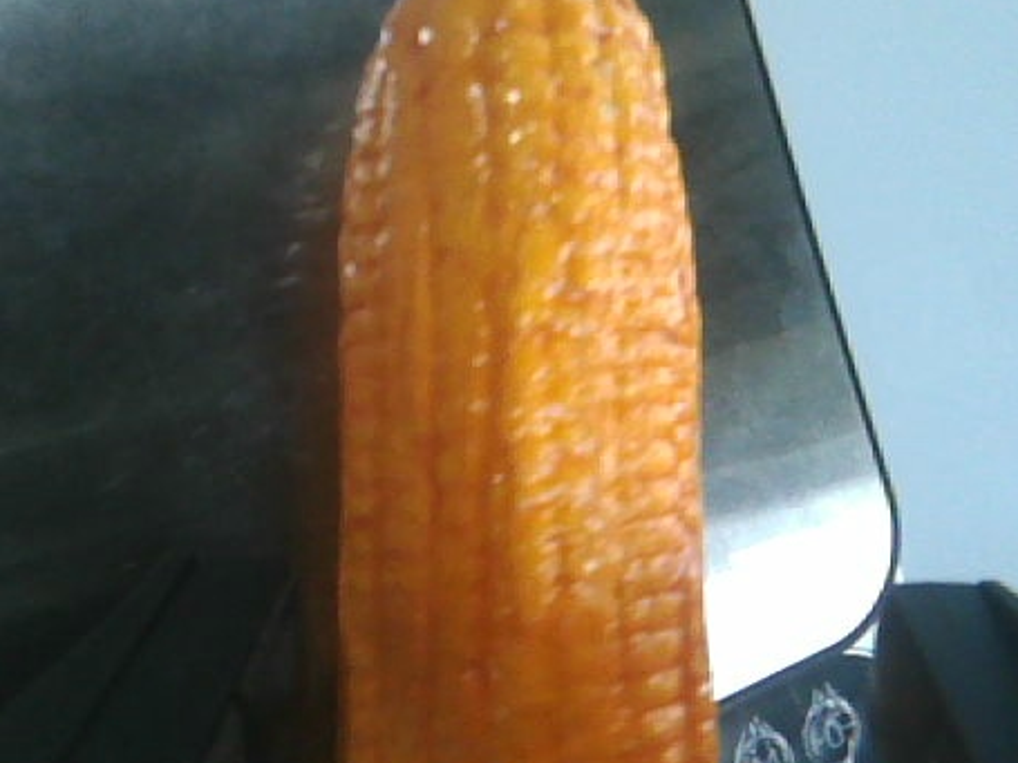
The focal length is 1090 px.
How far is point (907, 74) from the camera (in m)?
0.250
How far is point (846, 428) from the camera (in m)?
0.188
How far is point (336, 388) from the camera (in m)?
0.154
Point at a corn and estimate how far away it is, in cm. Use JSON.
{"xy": [529, 750], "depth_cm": 11.3}
